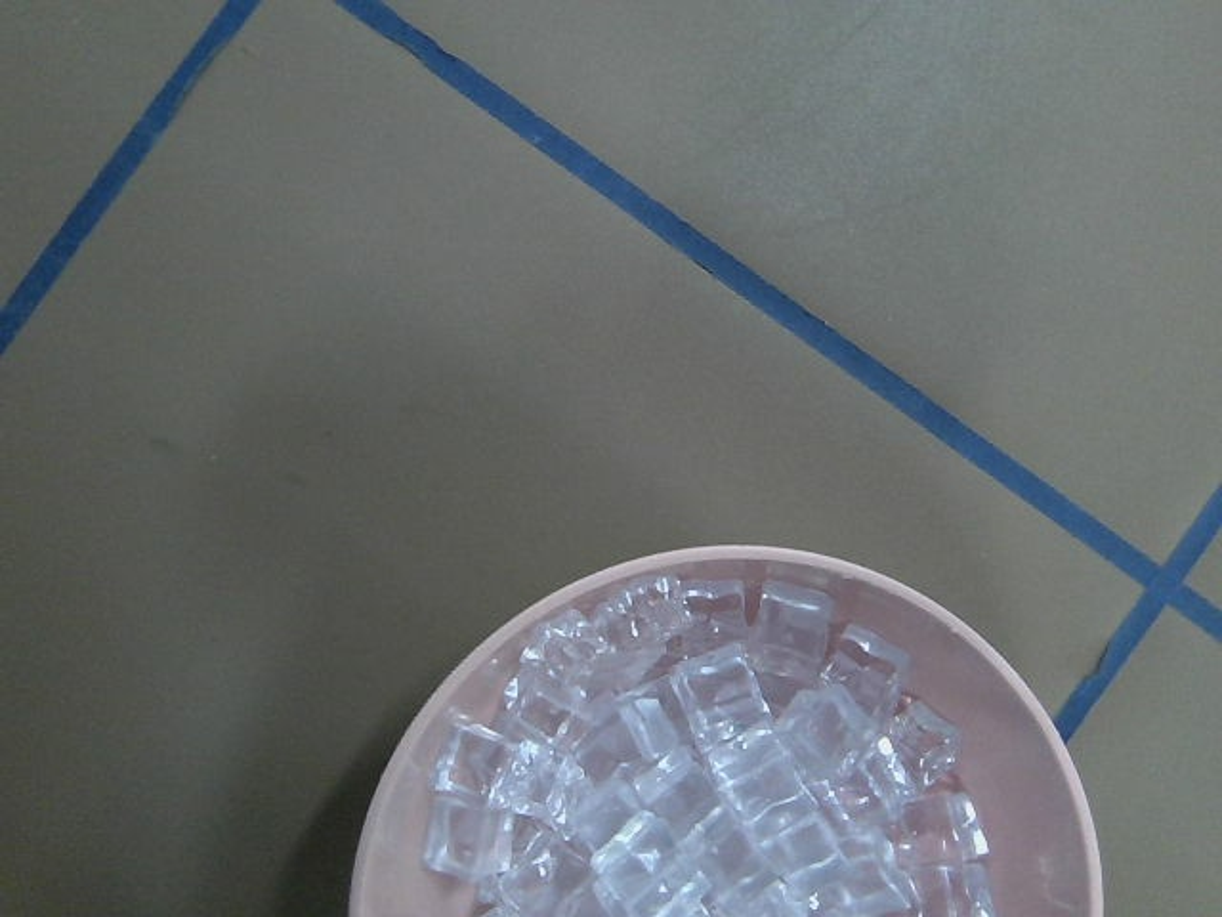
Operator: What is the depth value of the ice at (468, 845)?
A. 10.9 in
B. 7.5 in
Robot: A. 10.9 in
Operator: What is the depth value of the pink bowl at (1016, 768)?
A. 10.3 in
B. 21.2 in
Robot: A. 10.3 in
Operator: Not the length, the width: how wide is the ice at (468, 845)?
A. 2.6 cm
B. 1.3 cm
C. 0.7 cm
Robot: A. 2.6 cm
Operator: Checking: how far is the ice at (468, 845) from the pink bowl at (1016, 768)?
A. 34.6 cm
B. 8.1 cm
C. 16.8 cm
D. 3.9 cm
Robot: C. 16.8 cm
